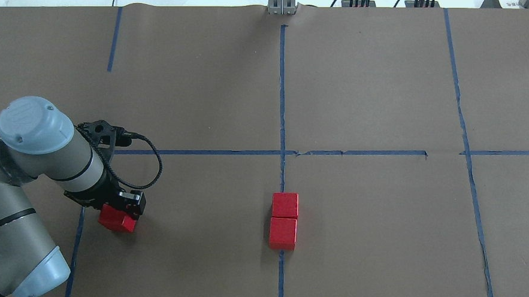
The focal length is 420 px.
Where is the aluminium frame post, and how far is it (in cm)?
(281, 0), 99.2 cm
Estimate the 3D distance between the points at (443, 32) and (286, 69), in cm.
39.8
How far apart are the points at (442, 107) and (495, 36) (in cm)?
26.0
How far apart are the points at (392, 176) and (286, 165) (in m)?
0.224
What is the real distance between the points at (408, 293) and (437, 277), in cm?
6.5
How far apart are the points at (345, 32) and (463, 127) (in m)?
0.366
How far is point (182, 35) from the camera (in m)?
1.013
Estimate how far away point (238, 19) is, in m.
1.026
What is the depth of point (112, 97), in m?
0.940
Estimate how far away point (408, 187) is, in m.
0.869
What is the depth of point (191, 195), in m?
0.861
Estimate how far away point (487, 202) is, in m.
0.858
